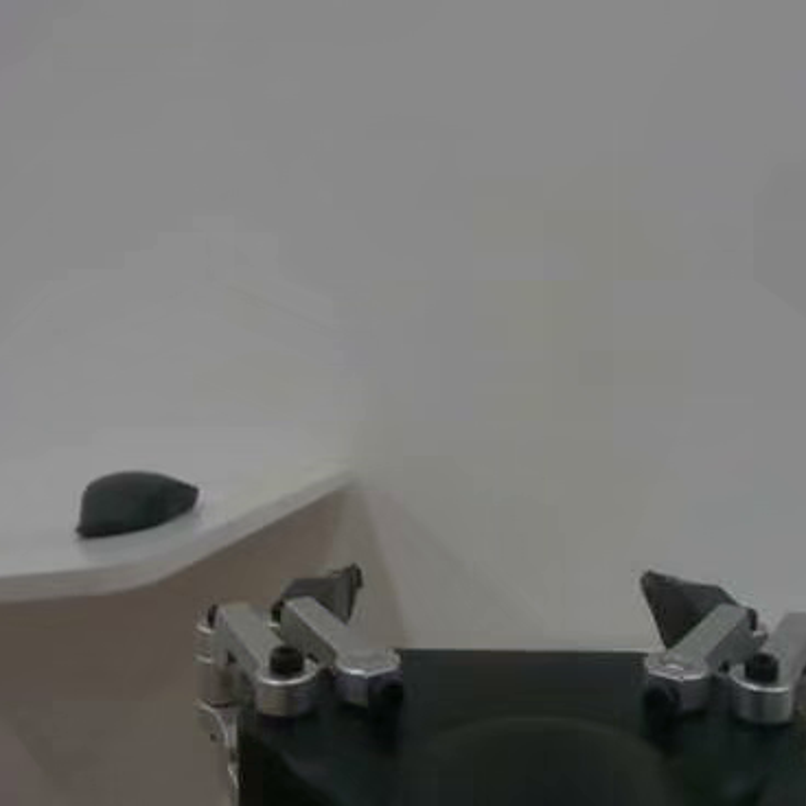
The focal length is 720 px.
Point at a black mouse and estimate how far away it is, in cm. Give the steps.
Location: (134, 500)
Edge pixels: (82, 509), (197, 490)
Size in the image = √((197 − 82)² + (509 − 490)²) = 117 px
Physical size ≈ 8.3 cm
Distance from the camera = focal length × physical size / size in the image = 720 × 8.3 / 117 = 51.1 cm
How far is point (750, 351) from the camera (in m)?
0.655
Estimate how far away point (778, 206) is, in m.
0.638
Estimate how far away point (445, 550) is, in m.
0.721
